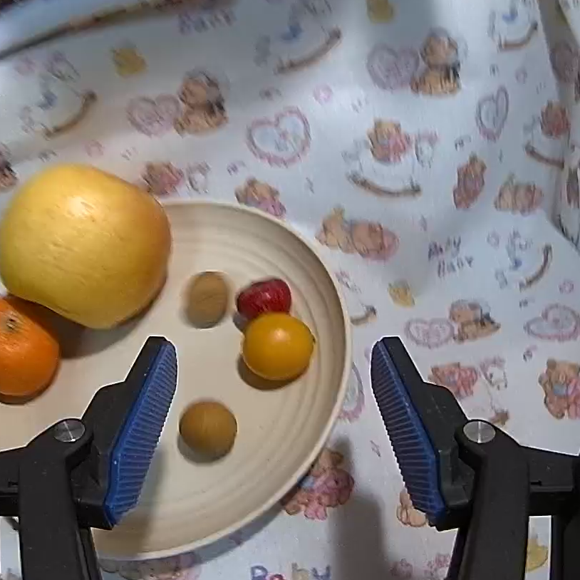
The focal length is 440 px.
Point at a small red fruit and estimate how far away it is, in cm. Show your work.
Position in the image: (264, 297)
Edge pixels: (236, 304), (290, 293)
Size in the image = √((290 - 236)² + (304 - 293)²) = 55 px
Physical size ≈ 2.6 cm
Distance from the camera = focal length × physical size / size in the image = 440 × 2.6 / 55 = 20.8 cm
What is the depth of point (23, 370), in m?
0.177
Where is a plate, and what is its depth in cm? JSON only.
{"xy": [193, 502], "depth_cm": 14.8}
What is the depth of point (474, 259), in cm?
26.0
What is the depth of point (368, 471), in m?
0.154
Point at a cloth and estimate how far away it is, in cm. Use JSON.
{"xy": [458, 68], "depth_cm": 21.3}
